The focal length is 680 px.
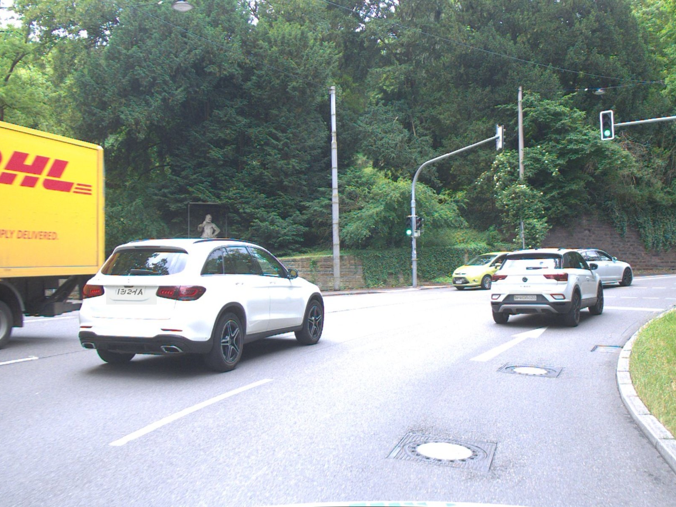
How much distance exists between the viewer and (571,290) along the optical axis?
13.4m

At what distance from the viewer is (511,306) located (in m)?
13.6

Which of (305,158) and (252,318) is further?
(305,158)

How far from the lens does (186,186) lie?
115 feet

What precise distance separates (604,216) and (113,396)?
118 ft

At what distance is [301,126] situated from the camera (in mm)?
34970

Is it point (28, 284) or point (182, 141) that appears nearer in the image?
point (28, 284)

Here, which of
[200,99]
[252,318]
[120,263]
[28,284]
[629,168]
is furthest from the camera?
[629,168]

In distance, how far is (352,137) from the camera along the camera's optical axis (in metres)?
41.8

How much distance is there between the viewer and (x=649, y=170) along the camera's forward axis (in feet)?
127

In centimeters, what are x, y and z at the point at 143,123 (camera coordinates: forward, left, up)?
(3170, 891, 568)

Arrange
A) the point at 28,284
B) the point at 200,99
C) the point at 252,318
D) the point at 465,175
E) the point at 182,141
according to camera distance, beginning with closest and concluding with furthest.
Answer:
1. the point at 252,318
2. the point at 28,284
3. the point at 200,99
4. the point at 182,141
5. the point at 465,175

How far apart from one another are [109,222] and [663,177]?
36409 mm

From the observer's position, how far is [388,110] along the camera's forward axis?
126 feet

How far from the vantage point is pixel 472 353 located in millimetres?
10449

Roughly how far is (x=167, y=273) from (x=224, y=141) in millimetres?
31900

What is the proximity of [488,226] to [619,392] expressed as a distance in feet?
109

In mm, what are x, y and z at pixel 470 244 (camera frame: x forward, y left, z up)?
(36443, -7157, 455)

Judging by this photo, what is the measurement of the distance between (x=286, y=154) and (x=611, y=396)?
2881 cm

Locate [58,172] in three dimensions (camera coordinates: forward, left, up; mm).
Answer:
(11421, 4601, 1278)

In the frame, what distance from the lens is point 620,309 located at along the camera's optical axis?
55.5ft

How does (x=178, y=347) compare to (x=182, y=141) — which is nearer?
(x=178, y=347)

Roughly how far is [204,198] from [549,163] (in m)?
17.9
